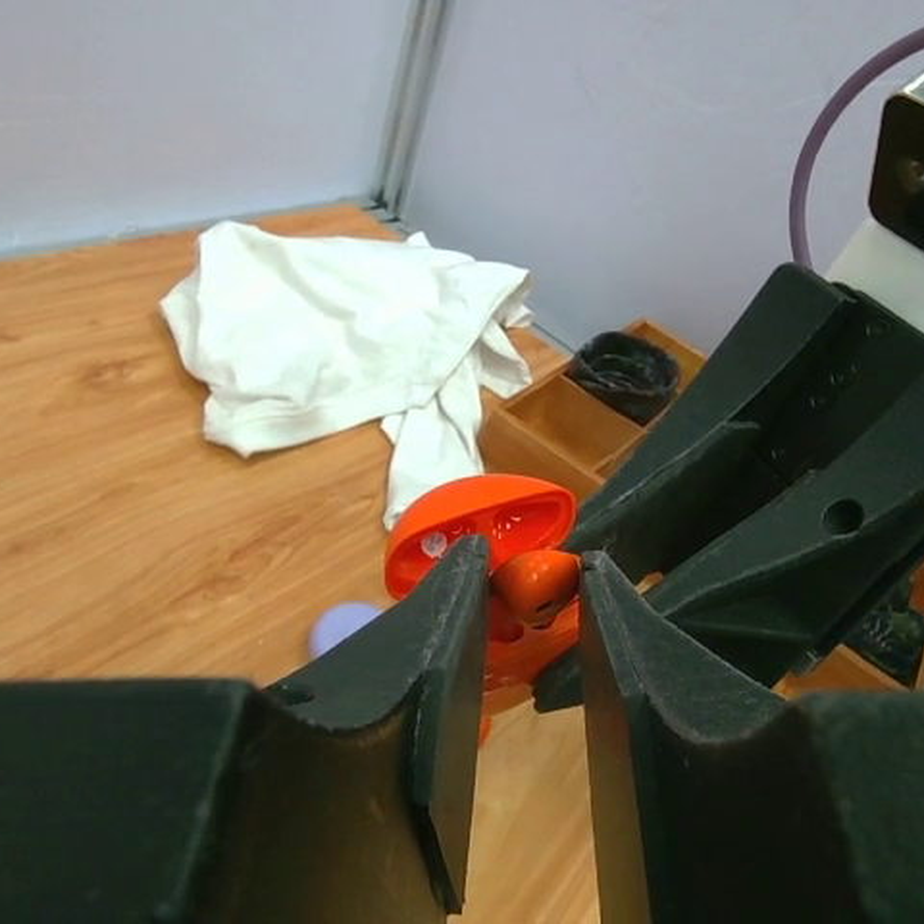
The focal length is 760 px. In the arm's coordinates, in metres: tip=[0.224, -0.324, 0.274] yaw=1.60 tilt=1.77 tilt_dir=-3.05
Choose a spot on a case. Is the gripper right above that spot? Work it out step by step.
Case: pixel (482, 524)
Going straight down, the gripper lands: below the picture
Error right in the picture ≈ -0.010 m
Error up in the picture ≈ 0.013 m
Picture right, in the arm's axes = (cos(yaw), sin(yaw)) = (cos(1.60), sin(1.60)) = (-0.029, 1.000)
Picture up, in the arm's axes = (-sin(yaw), cos(yaw)) = (-1.000, -0.029)
Move = error right × picture right + error up × picture up = -0.010 × (-0.029, 1.000) + 0.013 × (-1.000, -0.029) = (-0.013, -0.010) m
Target = tip + move = (0.224, -0.324) + (-0.013, -0.010) = (0.211, -0.334) m
Length of the move = √((-0.013)² + (-0.010)²) = 0.016 m
Lined up (within 0.02 m)? 0.016 < 0.02, so yes
